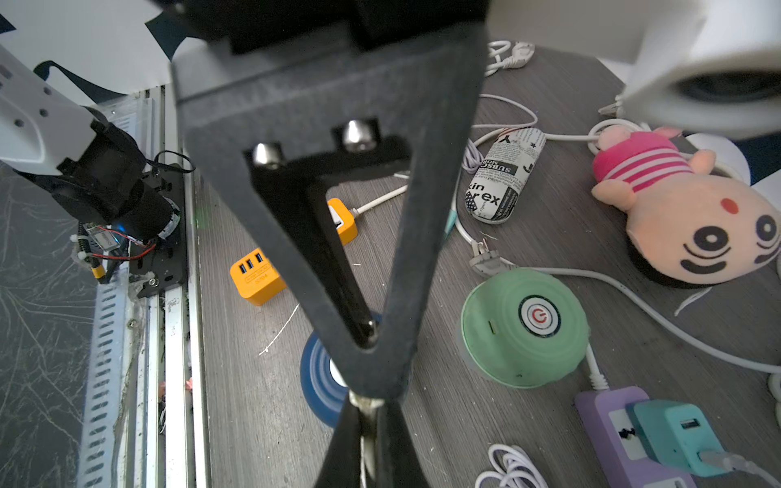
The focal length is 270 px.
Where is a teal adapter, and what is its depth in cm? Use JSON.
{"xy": [671, 435], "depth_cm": 19.9}
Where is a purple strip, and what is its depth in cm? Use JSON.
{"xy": [613, 436], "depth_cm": 23.4}
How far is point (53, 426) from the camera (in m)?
0.302
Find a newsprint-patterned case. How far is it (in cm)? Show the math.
Position in the image: (502, 177)
Edge pixels: (481, 162), (526, 183)
Size in the image = √((526 − 481)² + (183 − 162)²) = 50 px
Physical size ≈ 5.8 cm
Distance = focal length × physical size / size in the image = 270 × 5.8 / 50 = 31.3 cm
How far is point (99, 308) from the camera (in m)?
0.354
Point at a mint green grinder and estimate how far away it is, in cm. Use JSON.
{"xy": [524, 330], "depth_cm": 19.7}
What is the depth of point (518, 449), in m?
0.256
